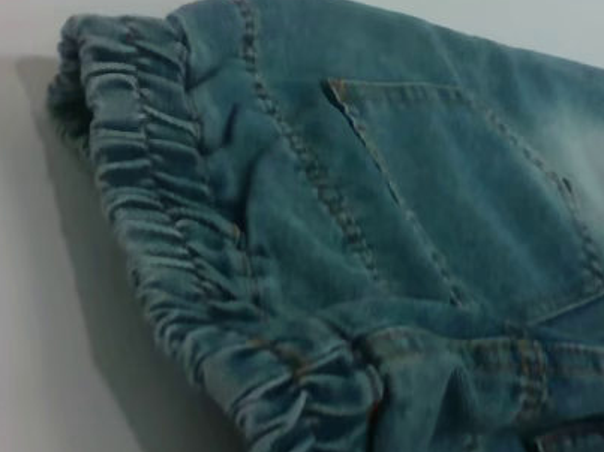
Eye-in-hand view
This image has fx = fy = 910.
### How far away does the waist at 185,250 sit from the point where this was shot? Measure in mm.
257 mm

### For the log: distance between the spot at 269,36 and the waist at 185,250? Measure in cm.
11.4 cm

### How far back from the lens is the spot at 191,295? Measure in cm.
24.7 cm

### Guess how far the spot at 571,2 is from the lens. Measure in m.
0.633 m

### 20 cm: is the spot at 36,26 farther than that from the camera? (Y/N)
Y

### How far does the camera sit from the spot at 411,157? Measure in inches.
14.2 in

